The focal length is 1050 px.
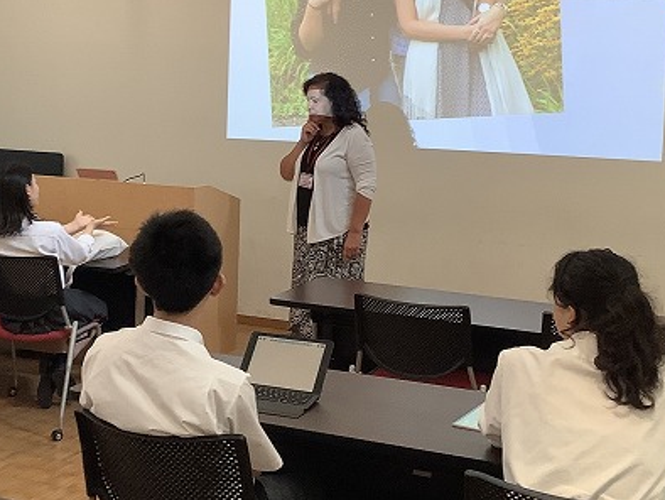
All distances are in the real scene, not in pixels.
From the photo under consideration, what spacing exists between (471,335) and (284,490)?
136cm

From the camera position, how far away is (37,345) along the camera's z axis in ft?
15.2

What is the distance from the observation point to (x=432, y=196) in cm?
610

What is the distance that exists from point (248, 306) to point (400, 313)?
10.2ft

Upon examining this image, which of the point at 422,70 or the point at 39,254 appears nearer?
the point at 39,254

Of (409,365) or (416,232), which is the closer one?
(409,365)

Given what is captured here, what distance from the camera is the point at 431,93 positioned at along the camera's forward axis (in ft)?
19.8

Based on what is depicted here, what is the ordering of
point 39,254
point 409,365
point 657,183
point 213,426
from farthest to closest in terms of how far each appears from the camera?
1. point 657,183
2. point 39,254
3. point 409,365
4. point 213,426

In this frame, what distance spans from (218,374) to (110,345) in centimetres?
25

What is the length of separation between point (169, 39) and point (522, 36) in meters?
2.30

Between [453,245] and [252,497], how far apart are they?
409 cm

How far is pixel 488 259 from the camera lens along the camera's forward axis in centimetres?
601

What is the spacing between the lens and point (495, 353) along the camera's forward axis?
3937mm

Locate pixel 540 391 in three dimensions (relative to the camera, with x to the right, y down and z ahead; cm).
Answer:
(40, 27, 209)

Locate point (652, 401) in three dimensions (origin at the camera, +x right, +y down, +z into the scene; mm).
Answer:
(604, 284, 2040)

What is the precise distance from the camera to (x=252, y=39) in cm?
647

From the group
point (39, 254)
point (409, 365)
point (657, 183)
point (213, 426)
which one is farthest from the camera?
point (657, 183)

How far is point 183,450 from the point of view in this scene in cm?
208

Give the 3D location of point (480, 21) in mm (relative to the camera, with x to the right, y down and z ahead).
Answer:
(827, -1282, 5866)

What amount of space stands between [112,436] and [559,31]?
4.26 m

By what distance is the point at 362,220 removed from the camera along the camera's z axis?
16.1 feet

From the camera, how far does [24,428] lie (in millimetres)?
4473

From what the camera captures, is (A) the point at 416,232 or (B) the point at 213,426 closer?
(B) the point at 213,426
